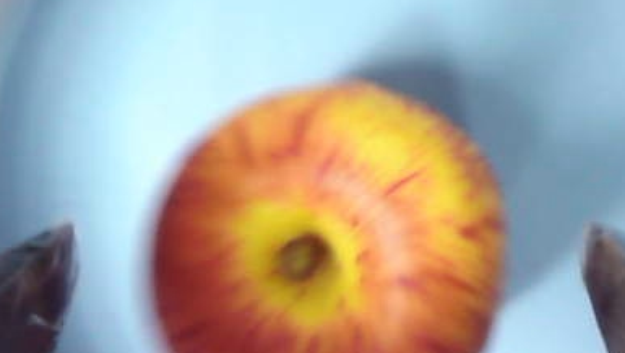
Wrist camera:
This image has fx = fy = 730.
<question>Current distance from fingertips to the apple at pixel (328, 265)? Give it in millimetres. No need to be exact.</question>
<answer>About 11 mm.</answer>
